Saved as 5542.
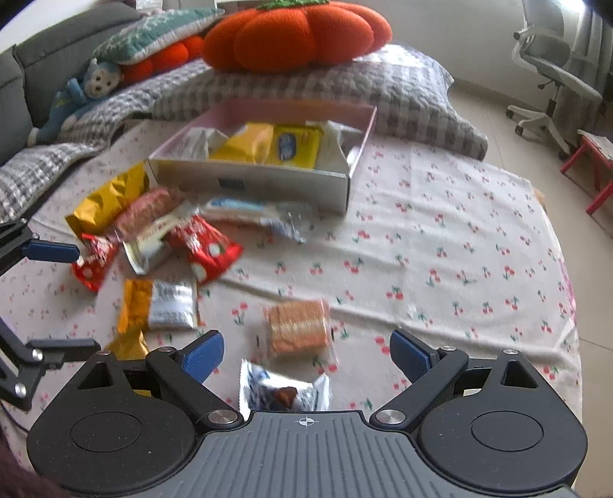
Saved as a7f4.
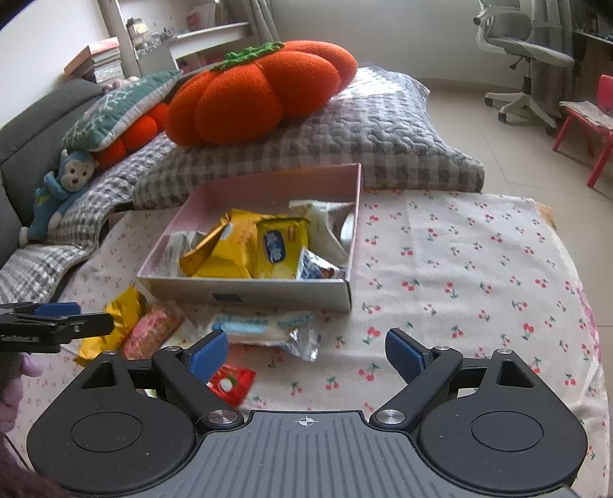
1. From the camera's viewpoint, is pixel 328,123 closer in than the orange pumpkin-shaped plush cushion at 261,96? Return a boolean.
false
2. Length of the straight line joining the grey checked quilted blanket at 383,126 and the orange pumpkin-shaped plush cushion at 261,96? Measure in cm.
I get 18.5cm.
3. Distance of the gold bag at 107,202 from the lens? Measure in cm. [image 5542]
Looks like 25.4cm.
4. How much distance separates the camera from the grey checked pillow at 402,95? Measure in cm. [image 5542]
The grey checked pillow at 402,95 sits about 37.1cm away.
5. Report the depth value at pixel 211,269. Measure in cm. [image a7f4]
Approximately 29.4cm.
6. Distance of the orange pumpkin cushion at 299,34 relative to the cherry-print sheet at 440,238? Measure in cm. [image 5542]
36.7cm
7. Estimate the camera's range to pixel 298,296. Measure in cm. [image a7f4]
It's roughly 25.9cm from the lens.
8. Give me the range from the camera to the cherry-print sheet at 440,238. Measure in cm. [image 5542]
That's 26.0cm.
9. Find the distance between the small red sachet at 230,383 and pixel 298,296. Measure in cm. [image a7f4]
That's roughly 9.9cm.
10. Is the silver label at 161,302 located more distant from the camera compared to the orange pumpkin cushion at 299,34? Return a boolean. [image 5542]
false
